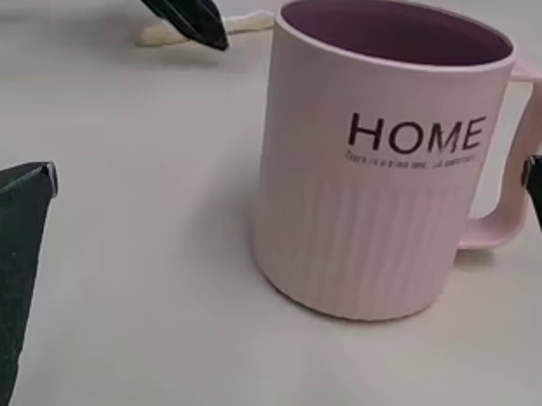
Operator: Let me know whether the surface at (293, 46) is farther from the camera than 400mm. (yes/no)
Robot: no
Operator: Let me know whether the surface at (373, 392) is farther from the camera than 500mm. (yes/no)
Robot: no
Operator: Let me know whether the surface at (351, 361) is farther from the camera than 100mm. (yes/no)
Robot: yes
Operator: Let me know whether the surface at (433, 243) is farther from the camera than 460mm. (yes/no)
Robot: no
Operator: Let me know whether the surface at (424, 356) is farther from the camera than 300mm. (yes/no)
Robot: no
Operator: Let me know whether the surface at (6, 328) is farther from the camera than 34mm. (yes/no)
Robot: yes
